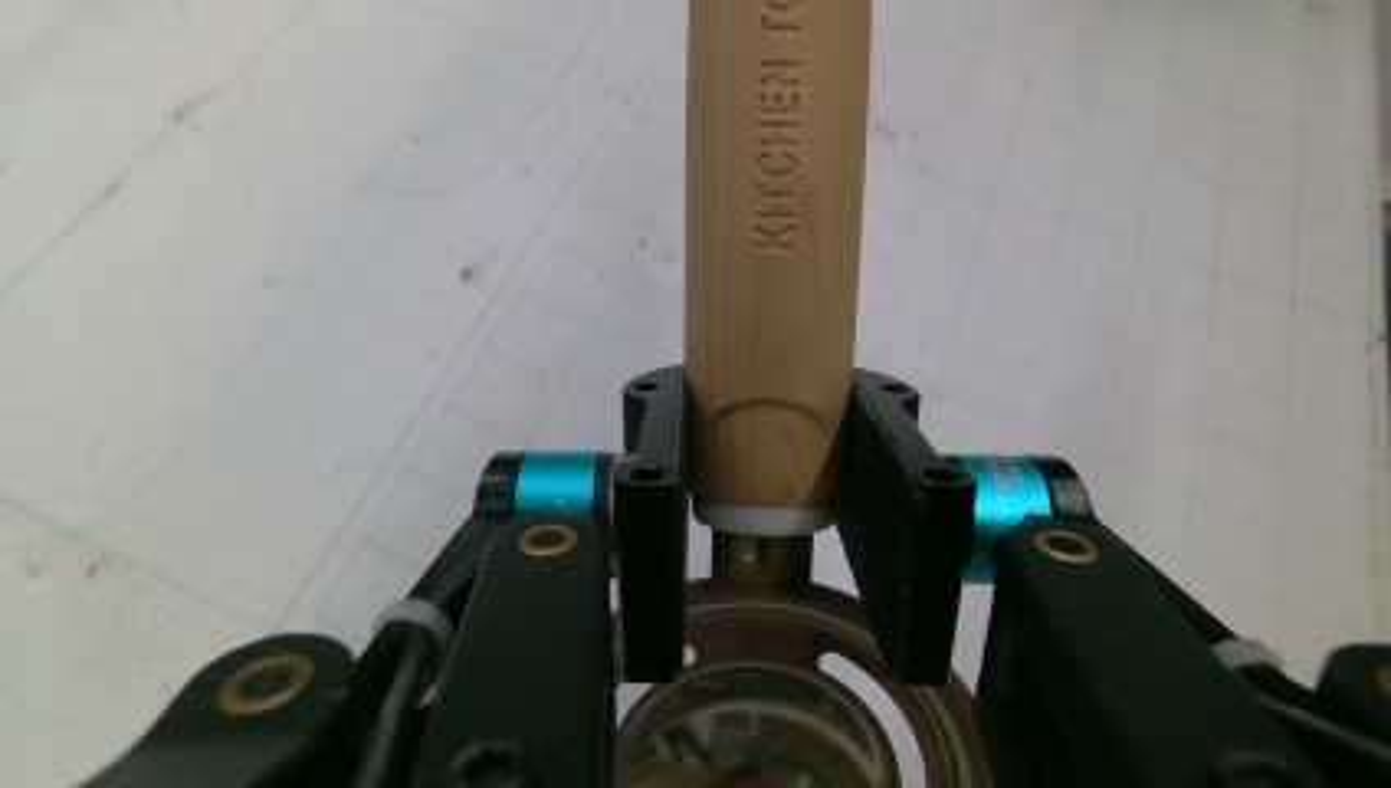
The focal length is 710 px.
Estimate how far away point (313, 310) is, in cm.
19.8
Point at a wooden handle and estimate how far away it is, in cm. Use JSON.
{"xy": [779, 50], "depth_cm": 8.3}
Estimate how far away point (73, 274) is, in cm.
20.0
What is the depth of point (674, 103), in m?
0.248
